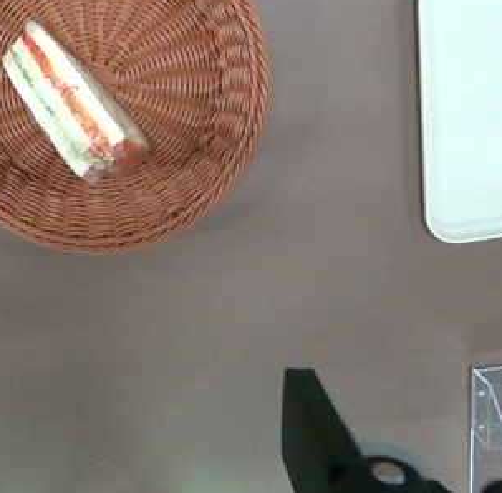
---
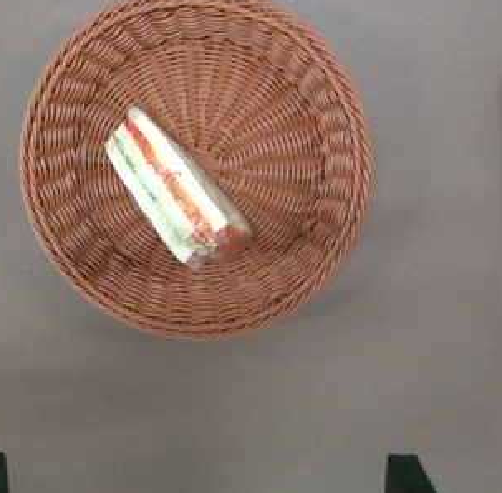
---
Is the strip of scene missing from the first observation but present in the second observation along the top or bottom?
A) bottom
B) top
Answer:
B) top
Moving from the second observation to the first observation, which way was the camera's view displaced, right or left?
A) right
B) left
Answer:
A) right
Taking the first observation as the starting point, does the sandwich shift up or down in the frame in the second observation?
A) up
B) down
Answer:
B) down
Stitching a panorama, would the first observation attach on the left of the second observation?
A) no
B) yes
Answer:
A) no
